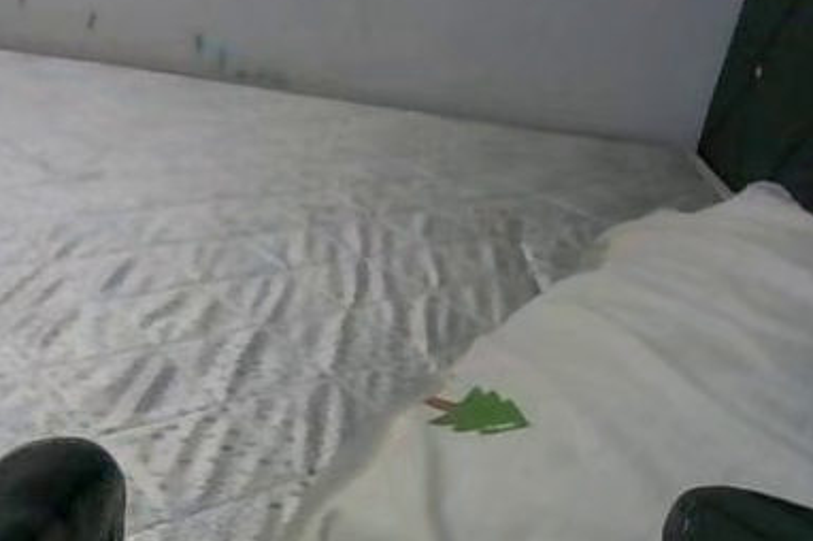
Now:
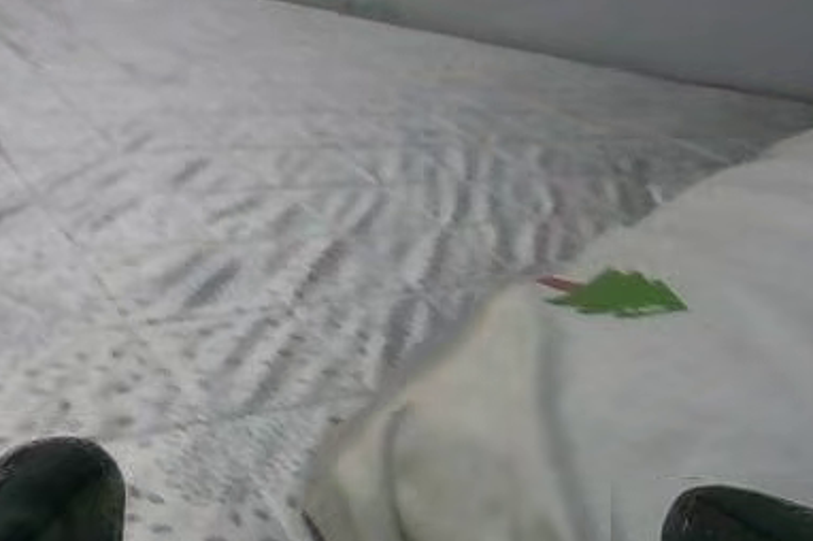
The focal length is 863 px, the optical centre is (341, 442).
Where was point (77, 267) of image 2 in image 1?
[37, 384]
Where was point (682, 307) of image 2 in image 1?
[526, 423]
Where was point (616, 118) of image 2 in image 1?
[489, 176]
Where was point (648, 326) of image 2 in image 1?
[502, 441]
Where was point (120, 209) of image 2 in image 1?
[63, 321]
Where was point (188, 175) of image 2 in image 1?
[117, 279]
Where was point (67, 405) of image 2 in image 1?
hidden
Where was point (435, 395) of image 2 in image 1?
[354, 503]
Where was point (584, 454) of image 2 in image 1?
out of view
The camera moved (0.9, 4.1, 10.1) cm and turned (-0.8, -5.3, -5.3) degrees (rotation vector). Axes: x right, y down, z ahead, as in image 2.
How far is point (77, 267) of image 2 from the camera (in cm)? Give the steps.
Match in image 1: (37, 384)
Lens distortion: small
Without the rotation = (37, 384) rotated by (0.8, 5.3, 5.3) degrees = (131, 350)
Parallax in y = 350 - 267 = 83 px
Pixels from centre = 350 - 442 = -92 px
Depth = (focal length * move down - pixels from centre * move ahead) / parallax = (863 * 4.1 - (-92) * 10.1) / 83 = (3538.3 - (-929.2)) / 83 = 4467.5 / 83 = 53.8 cm
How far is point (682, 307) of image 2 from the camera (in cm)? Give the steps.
Match in image 1: (526, 423)
Lens distortion: small
Without the rotation = (526, 423) rotated by (0.8, 5.3, 5.3) degrees = (613, 432)
Parallax in y = 432 - 307 = 125 px
Pixels from centre = 432 - 442 = -10 px
Depth = (focal length * move down - pixels from centre * move ahead) / parallax = (863 * 4.1 - (-10) * 10.1) / 125 = (3538.3 - (-101)) / 125 = 3639.3 / 125 = 29.1 cm
